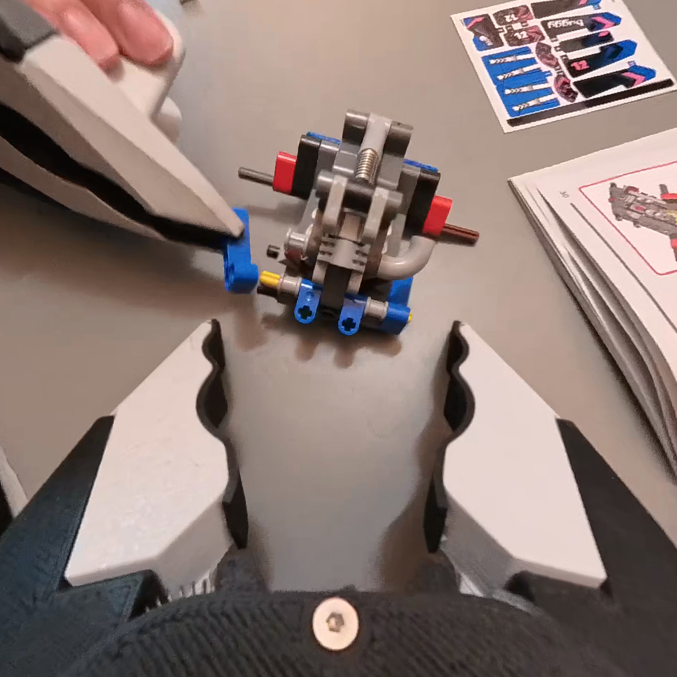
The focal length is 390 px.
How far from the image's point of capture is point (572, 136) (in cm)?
18.2

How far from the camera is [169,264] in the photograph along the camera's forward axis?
0.561 ft

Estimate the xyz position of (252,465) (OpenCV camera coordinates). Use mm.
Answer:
(-32, 48, 142)

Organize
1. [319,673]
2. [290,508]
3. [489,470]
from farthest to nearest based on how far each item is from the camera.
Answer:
[290,508], [489,470], [319,673]

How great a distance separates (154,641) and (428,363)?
0.12 metres

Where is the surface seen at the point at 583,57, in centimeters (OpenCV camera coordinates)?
(12.0, -13.7, 19.7)

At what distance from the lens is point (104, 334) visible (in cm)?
16.2

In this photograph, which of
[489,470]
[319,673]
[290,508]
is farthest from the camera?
[290,508]

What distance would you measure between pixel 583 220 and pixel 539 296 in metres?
0.03

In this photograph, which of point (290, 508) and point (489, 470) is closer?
point (489, 470)

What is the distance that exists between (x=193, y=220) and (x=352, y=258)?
0.175 feet

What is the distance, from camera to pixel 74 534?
6.2 centimetres

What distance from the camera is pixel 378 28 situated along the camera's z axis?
0.688ft

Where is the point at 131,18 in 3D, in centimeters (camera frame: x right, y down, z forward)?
(-6.1, -9.4, 11.8)

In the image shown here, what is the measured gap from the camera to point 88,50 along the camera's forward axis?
0.11 m

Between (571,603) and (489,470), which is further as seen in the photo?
(489,470)

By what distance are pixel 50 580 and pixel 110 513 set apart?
1.2 cm

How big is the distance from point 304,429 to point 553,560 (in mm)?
98

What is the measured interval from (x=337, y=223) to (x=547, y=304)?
9.6 centimetres

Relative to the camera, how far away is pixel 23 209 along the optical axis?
18.3 cm

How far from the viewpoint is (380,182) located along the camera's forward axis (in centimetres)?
13.2

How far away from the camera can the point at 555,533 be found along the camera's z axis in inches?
2.50

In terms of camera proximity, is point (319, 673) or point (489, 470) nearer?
point (319, 673)
